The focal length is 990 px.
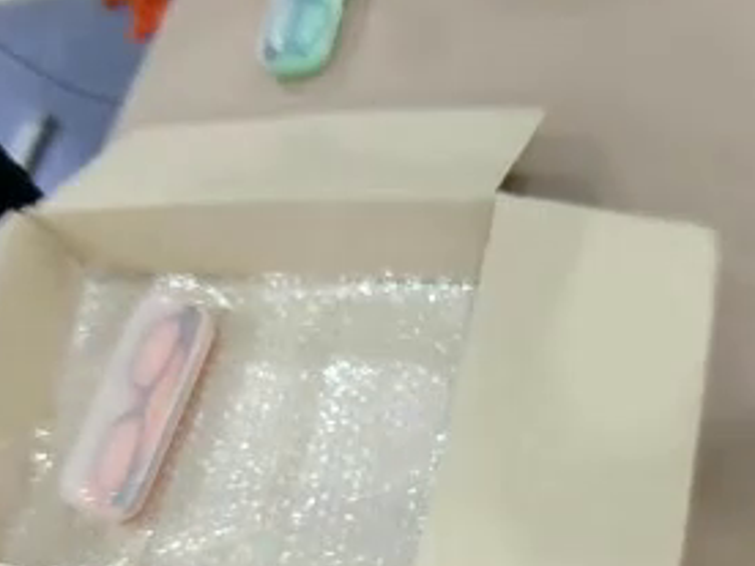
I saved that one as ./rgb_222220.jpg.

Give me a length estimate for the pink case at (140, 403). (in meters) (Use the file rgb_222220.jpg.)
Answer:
0.160
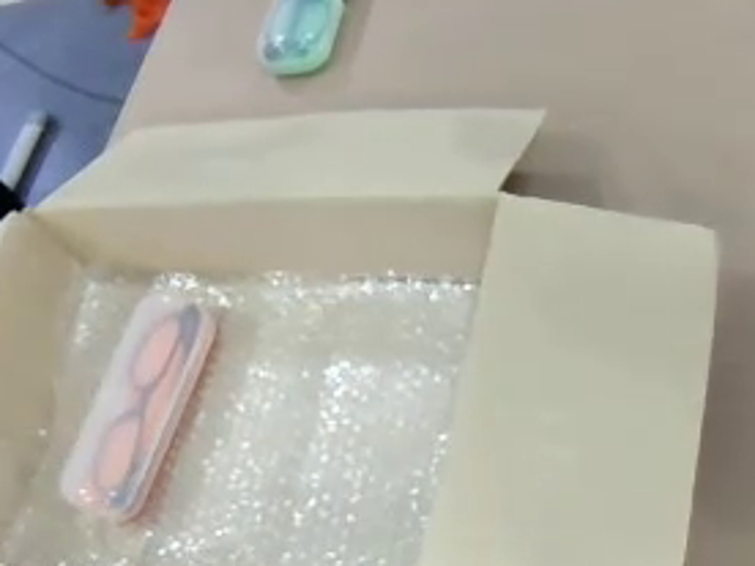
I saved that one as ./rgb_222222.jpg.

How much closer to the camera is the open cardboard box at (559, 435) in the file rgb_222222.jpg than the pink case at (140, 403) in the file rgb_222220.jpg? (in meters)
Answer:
0.177
